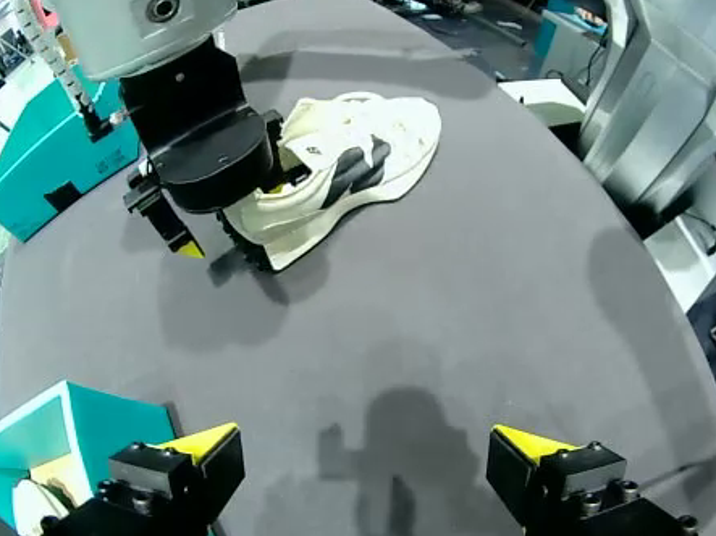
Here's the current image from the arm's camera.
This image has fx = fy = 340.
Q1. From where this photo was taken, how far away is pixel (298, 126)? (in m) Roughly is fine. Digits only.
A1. 0.32

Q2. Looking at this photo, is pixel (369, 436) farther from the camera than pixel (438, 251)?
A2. No

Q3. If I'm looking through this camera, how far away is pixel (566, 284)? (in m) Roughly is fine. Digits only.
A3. 0.33

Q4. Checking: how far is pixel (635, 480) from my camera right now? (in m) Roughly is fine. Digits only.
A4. 0.22

